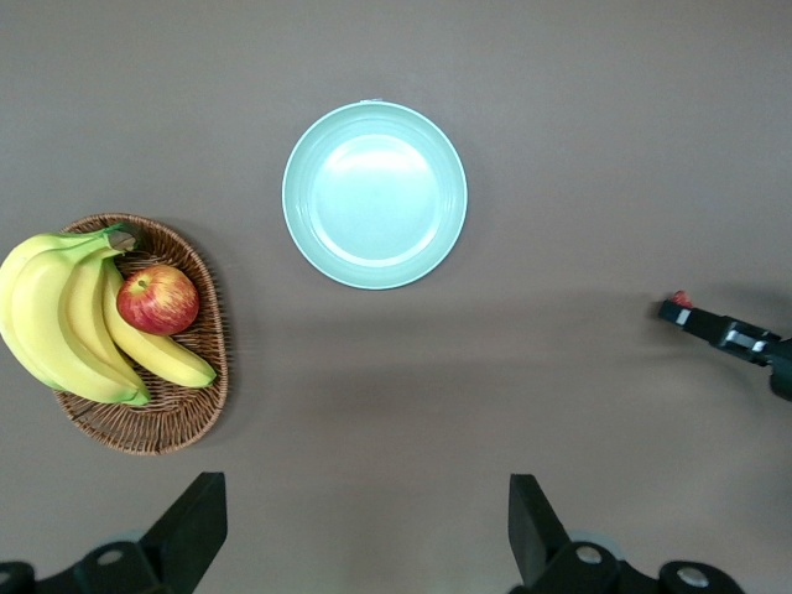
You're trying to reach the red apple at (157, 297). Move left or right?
Left, as far as I can tell.
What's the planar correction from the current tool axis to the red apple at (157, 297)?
Go 23.5 cm left and 3.9 cm up.
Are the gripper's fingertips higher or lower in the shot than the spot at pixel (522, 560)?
The gripper's fingertips are higher in the shot.
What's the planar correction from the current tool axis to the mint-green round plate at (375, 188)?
Shift 1.7 cm left and 15.5 cm up.
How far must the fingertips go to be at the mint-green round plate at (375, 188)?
40.9 cm, roughly.
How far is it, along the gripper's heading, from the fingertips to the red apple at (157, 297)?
Roughly 32.2 cm ahead of the tips.
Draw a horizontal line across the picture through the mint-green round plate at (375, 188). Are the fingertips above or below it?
In the picture, the fingertips are below the mint-green round plate at (375, 188).
